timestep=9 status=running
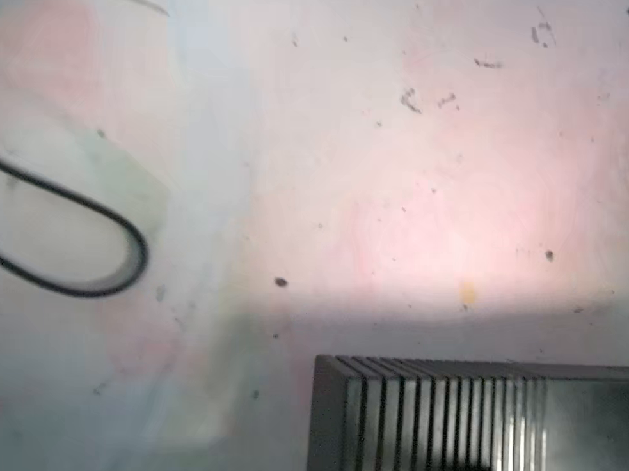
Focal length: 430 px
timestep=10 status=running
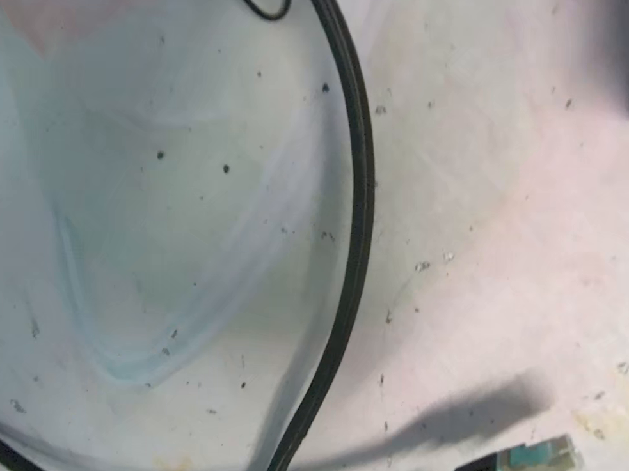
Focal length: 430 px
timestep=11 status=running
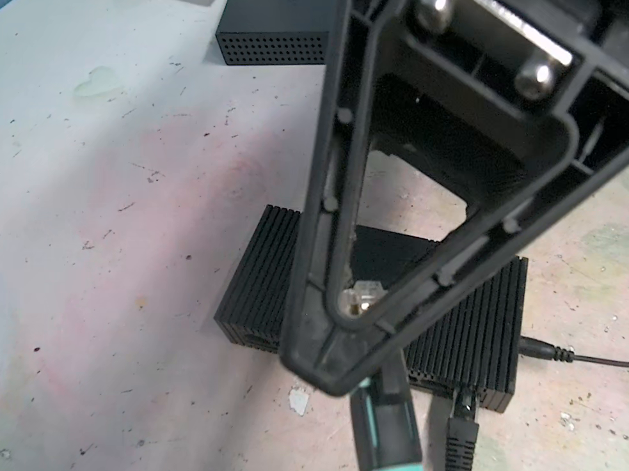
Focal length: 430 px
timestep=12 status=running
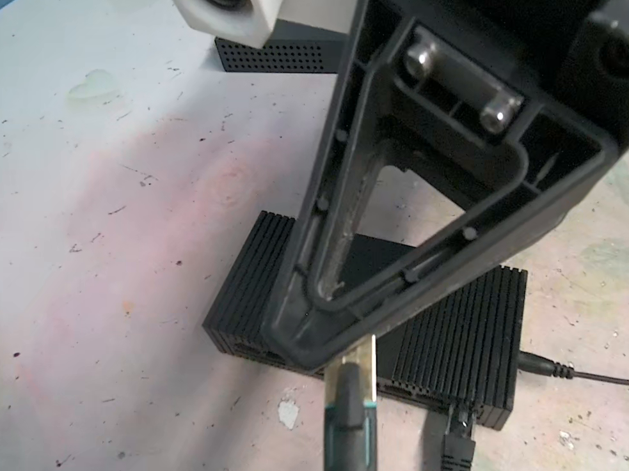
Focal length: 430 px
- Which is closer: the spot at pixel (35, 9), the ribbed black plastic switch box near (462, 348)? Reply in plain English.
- Out of the spot at pixel (35, 9) and the ribbed black plastic switch box near (462, 348), closest to the camera is the ribbed black plastic switch box near (462, 348).
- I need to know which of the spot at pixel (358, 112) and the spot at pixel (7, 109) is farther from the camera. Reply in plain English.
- Seen from the camera, of the spot at pixel (358, 112) and the spot at pixel (7, 109) the further one is the spot at pixel (7, 109).
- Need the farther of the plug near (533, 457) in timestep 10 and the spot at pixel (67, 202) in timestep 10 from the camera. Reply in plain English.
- Given the plug near (533, 457) in timestep 10 and the spot at pixel (67, 202) in timestep 10, the farther one from the lens is the spot at pixel (67, 202) in timestep 10.
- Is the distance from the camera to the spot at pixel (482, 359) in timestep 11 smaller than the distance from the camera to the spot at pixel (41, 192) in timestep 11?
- Yes.
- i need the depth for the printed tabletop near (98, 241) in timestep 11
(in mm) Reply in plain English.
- From the lens, the printed tabletop near (98, 241) in timestep 11 is about 289 millimetres away.
